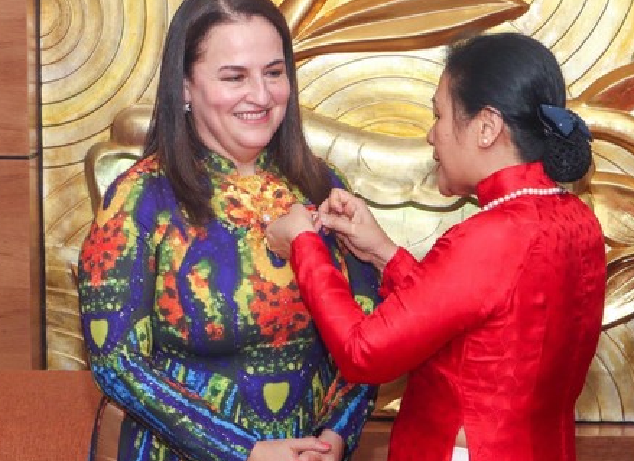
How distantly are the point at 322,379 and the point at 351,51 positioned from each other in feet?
3.41

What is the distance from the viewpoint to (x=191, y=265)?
1.95m

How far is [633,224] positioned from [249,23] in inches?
49.6

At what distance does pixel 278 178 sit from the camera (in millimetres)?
2092

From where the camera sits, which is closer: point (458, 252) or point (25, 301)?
point (458, 252)

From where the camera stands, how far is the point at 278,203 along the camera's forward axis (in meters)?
2.05

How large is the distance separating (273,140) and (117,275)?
1.27 ft

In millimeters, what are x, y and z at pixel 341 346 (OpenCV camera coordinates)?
(35, 167, 1833)

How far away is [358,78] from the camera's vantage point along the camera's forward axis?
2.91 m

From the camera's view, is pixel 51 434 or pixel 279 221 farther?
pixel 51 434

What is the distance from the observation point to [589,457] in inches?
112

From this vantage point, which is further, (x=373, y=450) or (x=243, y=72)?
(x=373, y=450)

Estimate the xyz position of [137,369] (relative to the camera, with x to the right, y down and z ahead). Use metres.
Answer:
(-0.26, 0.21, 1.88)

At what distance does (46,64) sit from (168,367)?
3.93 ft

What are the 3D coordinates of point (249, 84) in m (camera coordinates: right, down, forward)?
(-0.11, -0.23, 1.98)

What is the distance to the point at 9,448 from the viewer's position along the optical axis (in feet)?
8.51

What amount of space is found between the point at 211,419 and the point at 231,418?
76mm

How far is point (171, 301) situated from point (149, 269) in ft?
0.20

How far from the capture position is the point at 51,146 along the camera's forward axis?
9.74 ft

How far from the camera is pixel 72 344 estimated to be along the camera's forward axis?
3017mm

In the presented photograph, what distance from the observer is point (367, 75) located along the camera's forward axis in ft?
9.53
